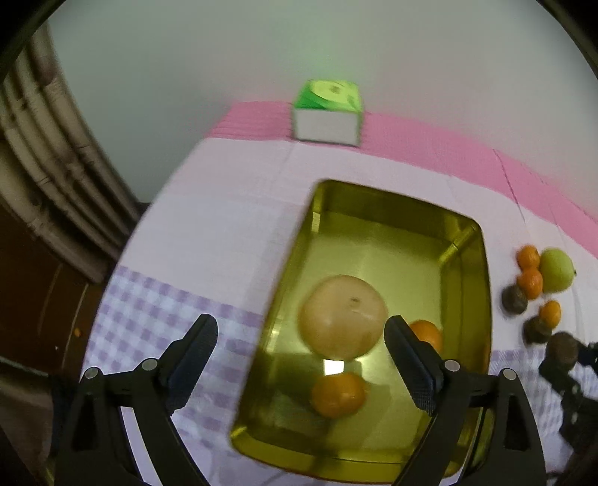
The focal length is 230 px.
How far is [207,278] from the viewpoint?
21.1 centimetres

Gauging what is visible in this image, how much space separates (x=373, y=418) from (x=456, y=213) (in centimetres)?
19.9

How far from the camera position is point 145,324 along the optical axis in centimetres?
18.8

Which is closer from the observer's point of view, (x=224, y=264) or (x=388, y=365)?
(x=388, y=365)

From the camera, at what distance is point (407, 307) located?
0.19m

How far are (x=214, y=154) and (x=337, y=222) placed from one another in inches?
8.54

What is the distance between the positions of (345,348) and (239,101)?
1.588ft

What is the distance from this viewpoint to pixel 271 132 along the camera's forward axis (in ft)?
1.08

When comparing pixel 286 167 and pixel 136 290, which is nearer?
pixel 136 290

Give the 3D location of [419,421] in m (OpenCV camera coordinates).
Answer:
(0.103, 0.146, 0.139)

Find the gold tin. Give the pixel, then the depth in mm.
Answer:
[325,208], 239 mm

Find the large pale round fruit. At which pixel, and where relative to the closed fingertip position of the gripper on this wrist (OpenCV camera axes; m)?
[342,317], offset (0.028, 0.007, 0.013)

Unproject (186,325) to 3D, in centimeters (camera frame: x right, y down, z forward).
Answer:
(-10.5, 6.8, 18.9)

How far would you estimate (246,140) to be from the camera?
32.0 cm

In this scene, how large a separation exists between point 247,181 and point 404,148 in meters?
0.24

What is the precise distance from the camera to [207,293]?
20.4 cm

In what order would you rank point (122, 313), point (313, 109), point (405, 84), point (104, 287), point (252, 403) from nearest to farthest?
1. point (252, 403)
2. point (122, 313)
3. point (313, 109)
4. point (405, 84)
5. point (104, 287)

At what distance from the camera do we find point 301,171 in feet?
0.91

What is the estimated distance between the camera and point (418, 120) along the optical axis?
339 mm
